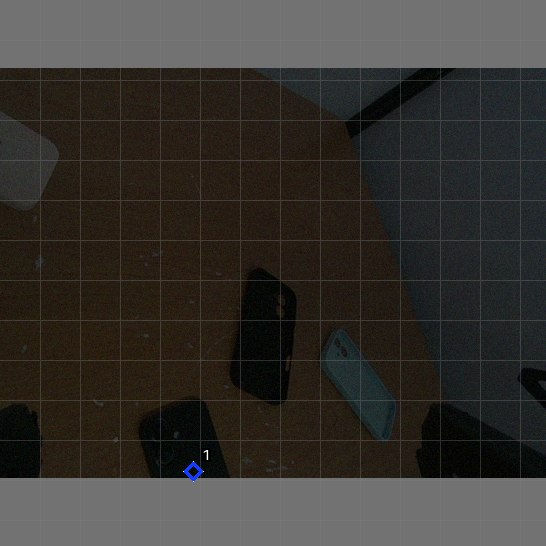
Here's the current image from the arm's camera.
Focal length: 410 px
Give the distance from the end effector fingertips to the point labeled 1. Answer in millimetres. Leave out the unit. 275
